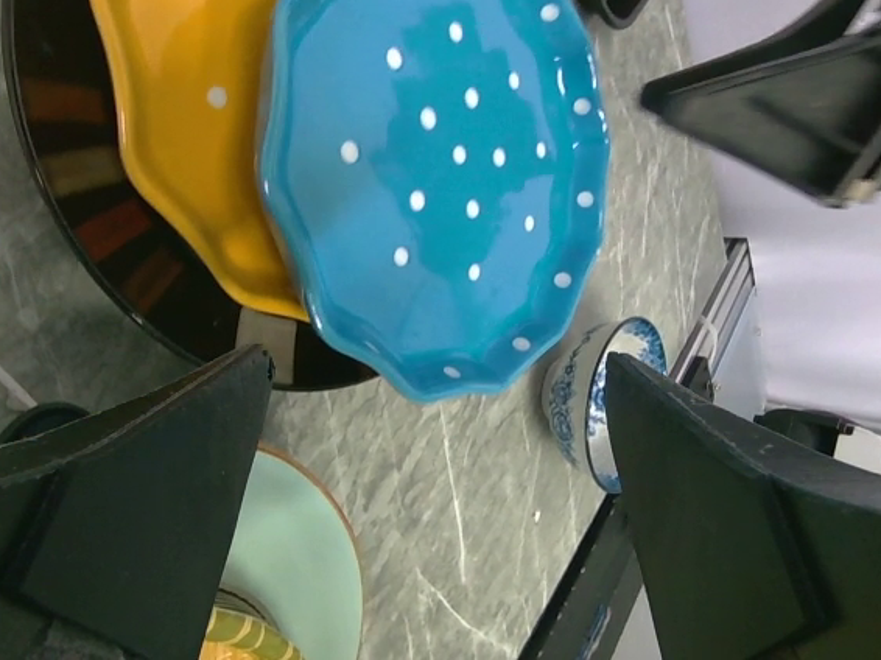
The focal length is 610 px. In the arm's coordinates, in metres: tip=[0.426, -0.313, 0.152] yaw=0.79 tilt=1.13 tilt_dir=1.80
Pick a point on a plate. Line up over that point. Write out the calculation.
Plate: pixel (450, 139)
Going straight down, the gripper lands at: (230, 335)
Offset right in the picture ≈ 0.076 m
Offset up in the picture ≈ 0.078 m
Picture right, in the arm's axes = (cos(yaw), sin(yaw)) = (cos(0.79), sin(0.79)) = (0.704, 0.710)
Picture up, in the arm's axes = (-sin(yaw), cos(yaw)) = (-0.710, 0.704)
Move = offset right · picture right + offset up · picture up = 0.076 · (0.704, 0.710) + 0.078 · (-0.710, 0.704) = (-0.002, 0.109) m
Goal = tip + move = (0.426, -0.313) + (-0.002, 0.109) = (0.424, -0.204) m
Distance to move = √((-0.002)² + 0.109²) = 0.109 m
Lined up already (within 0.02 m)? 0.109 ≥ 0.02, so no
